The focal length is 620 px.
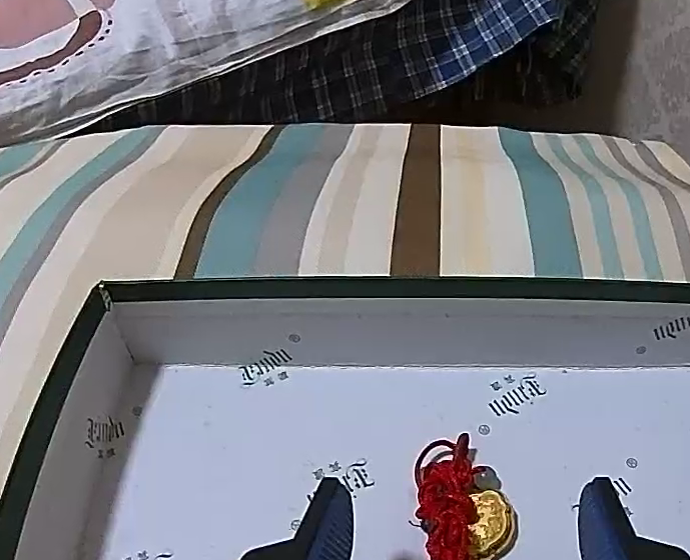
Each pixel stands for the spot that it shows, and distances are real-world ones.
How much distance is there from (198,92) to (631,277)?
426mm

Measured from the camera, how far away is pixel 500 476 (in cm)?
15.9

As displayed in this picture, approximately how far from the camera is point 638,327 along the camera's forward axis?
0.171 meters

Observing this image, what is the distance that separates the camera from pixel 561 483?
0.155m

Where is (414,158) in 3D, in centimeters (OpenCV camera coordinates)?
(3.1, -5.8, 28.8)

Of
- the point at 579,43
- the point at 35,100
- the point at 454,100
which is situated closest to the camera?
the point at 35,100

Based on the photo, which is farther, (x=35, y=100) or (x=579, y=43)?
(x=579, y=43)

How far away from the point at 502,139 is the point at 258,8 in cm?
31.6

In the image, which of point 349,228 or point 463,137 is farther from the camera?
point 463,137

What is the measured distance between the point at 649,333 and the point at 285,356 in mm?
113

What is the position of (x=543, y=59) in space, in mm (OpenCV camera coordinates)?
(289, -346, 873)

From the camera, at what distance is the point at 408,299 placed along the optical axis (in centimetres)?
17.3

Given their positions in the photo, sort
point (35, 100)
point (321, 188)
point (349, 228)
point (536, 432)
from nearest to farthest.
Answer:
point (536, 432), point (349, 228), point (321, 188), point (35, 100)

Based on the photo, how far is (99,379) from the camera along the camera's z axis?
0.176 m

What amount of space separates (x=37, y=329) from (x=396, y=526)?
15.5 cm

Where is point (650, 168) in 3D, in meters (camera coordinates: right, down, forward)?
(0.156, -0.062, 0.291)

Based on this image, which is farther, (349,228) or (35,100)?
(35,100)

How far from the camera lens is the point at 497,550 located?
0.465 feet

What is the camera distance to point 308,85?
62.3cm

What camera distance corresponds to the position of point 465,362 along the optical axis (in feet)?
0.609

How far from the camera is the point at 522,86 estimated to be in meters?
0.918

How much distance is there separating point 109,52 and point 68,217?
10.47 inches

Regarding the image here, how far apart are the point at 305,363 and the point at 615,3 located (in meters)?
0.850
